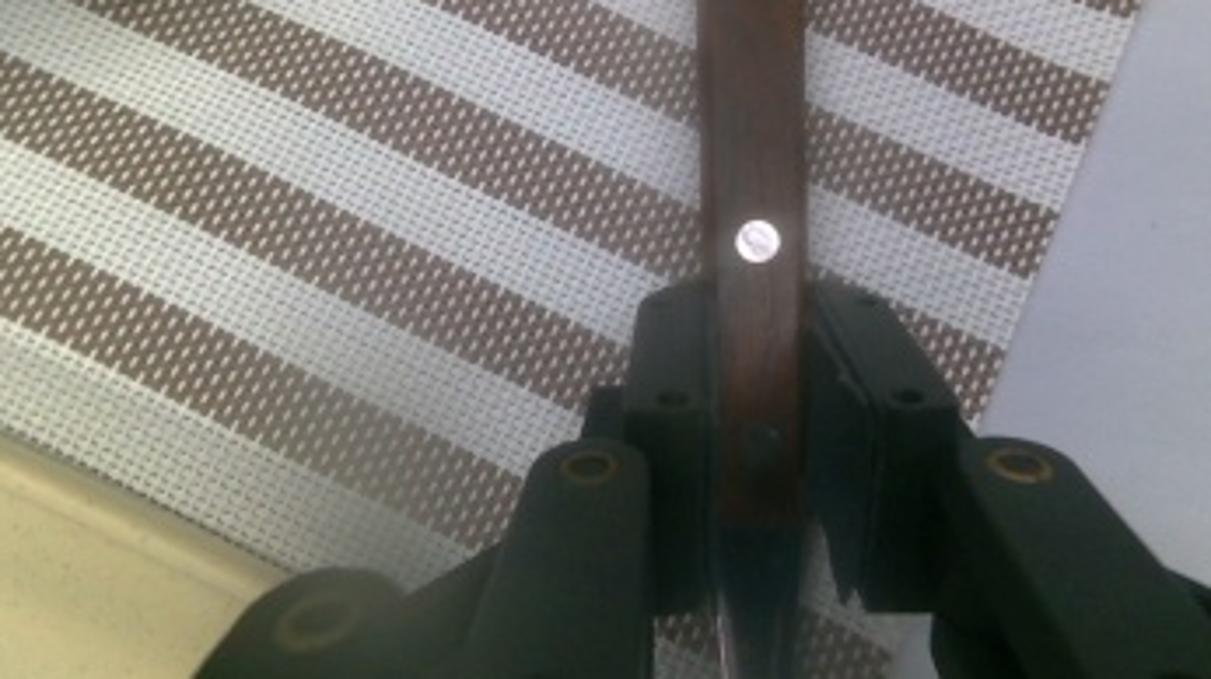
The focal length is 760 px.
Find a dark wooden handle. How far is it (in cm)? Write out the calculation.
Location: (747, 47)
Endpoints: (704, 205), (806, 204)
Apparent size = sqrt((806 - 704)^2 + (205 - 204)^2) = 102 px
True size ≈ 1.2 cm
Distance = focal length * true size / apparent size = 760 * 1.2 / 102 = 8.9 cm
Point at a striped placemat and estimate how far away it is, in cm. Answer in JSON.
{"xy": [327, 173], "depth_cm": 11.1}
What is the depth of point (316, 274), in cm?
10.9
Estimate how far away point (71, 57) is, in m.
0.113
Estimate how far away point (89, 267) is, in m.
0.108
